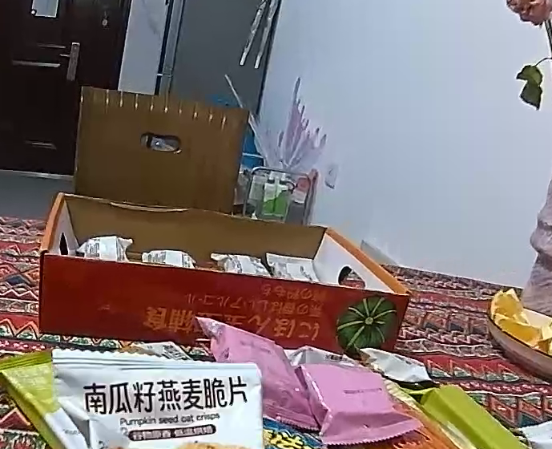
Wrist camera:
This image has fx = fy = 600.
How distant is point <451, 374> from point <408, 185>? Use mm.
1127 mm

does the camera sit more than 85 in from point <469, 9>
no

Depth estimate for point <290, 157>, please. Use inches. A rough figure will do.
104 in

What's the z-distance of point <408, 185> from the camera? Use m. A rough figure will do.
1.64 m

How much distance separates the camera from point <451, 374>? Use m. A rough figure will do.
0.56 m

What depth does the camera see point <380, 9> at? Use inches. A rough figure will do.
76 in

